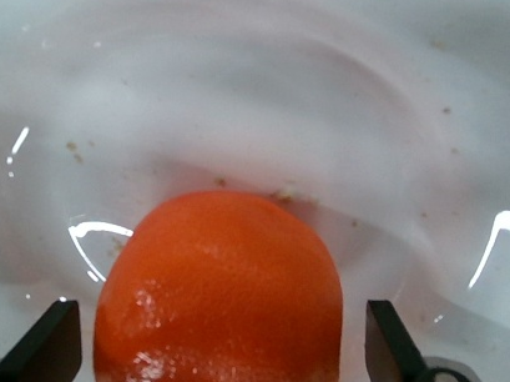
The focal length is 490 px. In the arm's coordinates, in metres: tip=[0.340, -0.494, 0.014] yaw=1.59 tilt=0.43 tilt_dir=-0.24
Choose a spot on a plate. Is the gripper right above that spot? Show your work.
Plate: pixel (119, 19)
Going straight down, the gripper lands at: (226, 298)
Offset right in the image ~ -0.026 m
Offset up in the image ~ 0.098 m
Image right, in the arm's axes = (cos(yaw), sin(yaw)) = (cos(1.59), sin(1.59)) = (-0.019, 1.000)
Image up, in the arm's axes = (-sin(yaw), cos(yaw)) = (-1.000, -0.019)
Move = offset right * image right + offset up * image up = -0.026 * (-0.019, 1.000) + 0.098 * (-1.000, -0.019) = (-0.098, -0.028) m
Goal = tip + move = (0.340, -0.494) + (-0.098, -0.028) = (0.242, -0.522) m
Length of the move = sqrt((-0.098)**2 + (-0.028)**2) = 0.102 m
Lined up (within 0.02 m)? 0.102 >= 0.02, so no
